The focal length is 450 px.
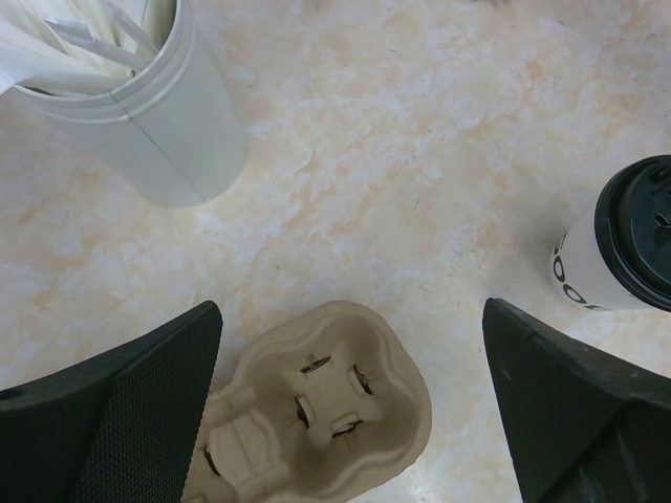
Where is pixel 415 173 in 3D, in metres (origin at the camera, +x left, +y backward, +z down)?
(-0.066, -0.371, -0.064)

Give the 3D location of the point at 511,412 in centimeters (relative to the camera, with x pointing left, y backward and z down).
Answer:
(-4.8, -12.1, 4.4)

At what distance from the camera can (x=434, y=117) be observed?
0.383 meters

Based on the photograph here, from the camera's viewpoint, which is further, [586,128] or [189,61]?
[586,128]

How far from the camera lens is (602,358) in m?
0.092

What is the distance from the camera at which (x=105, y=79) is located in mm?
218

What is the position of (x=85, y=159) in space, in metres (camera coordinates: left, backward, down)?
(0.210, -0.386, -0.077)

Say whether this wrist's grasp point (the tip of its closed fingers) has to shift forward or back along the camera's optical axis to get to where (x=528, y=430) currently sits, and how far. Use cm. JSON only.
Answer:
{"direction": "back", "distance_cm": 4.0}

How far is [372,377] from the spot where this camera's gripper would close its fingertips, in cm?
14.7

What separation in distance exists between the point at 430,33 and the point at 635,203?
10.02 inches

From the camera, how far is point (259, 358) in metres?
0.265

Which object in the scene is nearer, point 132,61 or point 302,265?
point 132,61

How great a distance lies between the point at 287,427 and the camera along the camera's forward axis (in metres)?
0.272

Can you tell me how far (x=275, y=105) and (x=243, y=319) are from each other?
0.603 ft

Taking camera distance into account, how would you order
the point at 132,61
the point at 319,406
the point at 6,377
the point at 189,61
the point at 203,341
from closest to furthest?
the point at 203,341, the point at 132,61, the point at 189,61, the point at 319,406, the point at 6,377

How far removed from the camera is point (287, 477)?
10.02 inches

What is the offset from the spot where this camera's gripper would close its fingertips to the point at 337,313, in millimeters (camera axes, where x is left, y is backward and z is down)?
(4, -121, 18)

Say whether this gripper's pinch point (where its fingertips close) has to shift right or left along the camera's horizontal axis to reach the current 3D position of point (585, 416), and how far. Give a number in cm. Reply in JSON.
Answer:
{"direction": "right", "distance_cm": 4.2}

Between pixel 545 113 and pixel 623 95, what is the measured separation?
2.84 inches

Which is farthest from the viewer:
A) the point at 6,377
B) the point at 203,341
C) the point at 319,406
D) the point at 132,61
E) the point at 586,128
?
the point at 586,128

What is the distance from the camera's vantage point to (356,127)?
15.10 inches

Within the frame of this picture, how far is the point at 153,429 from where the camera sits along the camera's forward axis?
9.9 centimetres

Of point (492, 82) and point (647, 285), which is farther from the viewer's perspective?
point (492, 82)

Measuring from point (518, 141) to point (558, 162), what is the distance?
0.121 feet

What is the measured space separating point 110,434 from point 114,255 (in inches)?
12.32

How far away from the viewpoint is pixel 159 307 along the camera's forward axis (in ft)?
1.153
